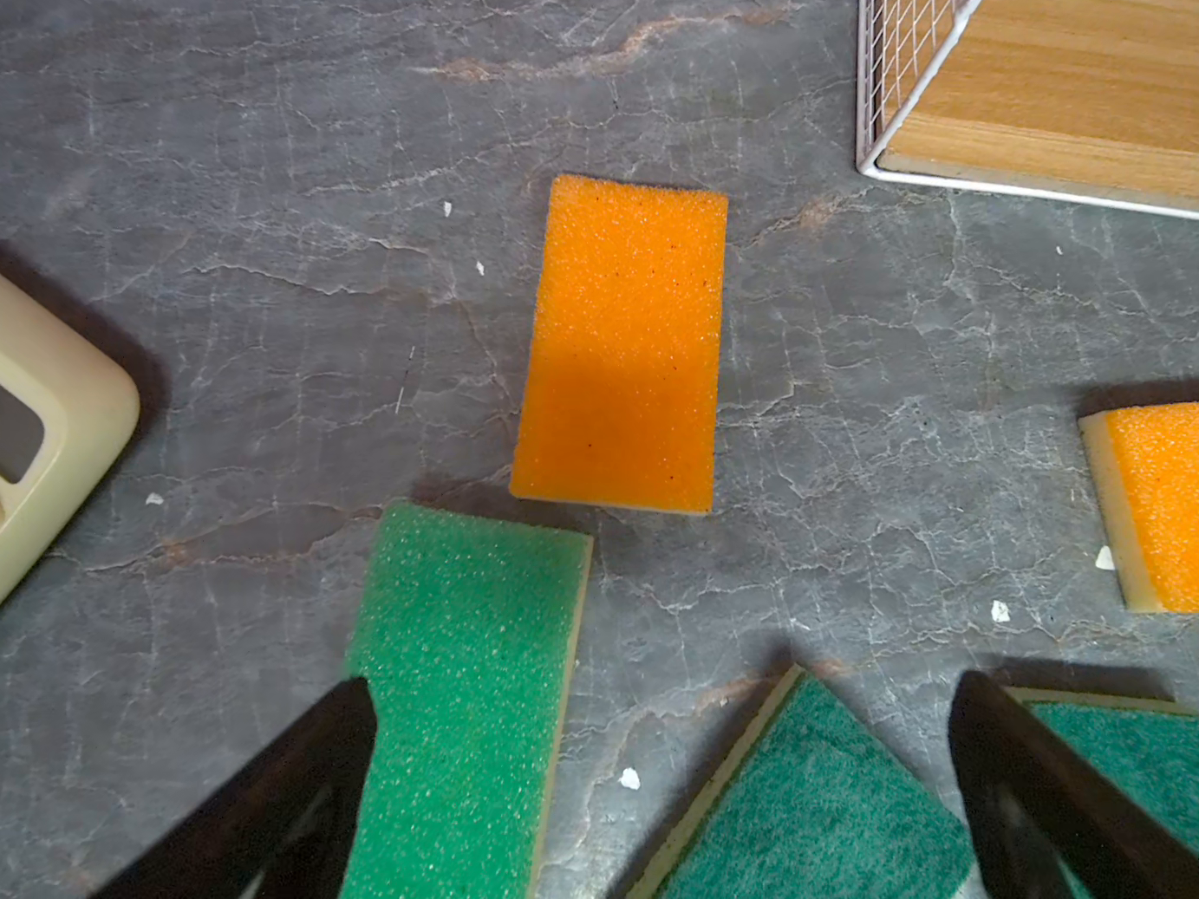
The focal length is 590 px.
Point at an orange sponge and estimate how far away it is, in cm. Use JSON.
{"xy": [624, 351], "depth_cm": 21.3}
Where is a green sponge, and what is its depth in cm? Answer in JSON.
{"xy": [462, 648], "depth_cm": 18.4}
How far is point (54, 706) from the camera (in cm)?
19.0
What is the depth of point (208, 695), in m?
0.194
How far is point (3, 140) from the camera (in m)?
0.240
